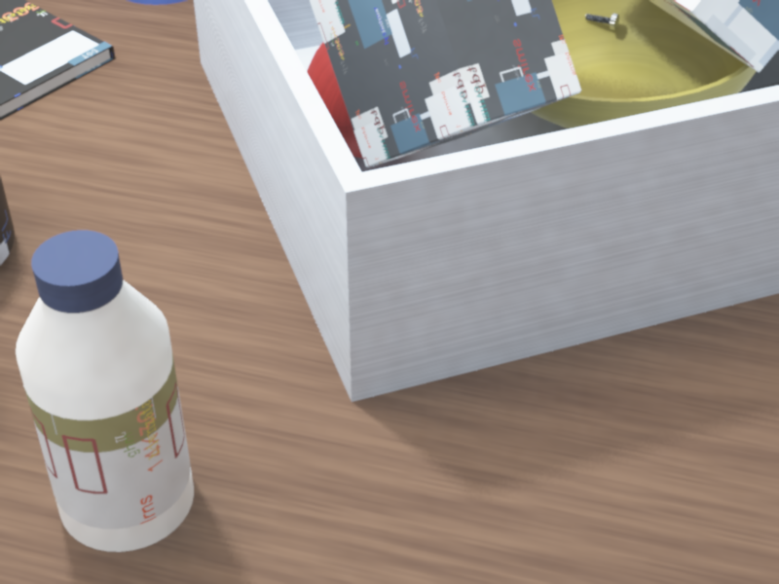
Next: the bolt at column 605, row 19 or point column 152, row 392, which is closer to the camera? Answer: From the camera's viewpoint, the closer of the bolt at column 605, row 19 and point column 152, row 392 is point column 152, row 392.
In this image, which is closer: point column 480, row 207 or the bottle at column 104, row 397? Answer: In the depth comparison of point column 480, row 207 and the bottle at column 104, row 397, the closer one is the bottle at column 104, row 397.
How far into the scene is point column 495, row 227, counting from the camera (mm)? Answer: Point column 495, row 227 sits 540 millimetres from the camera.
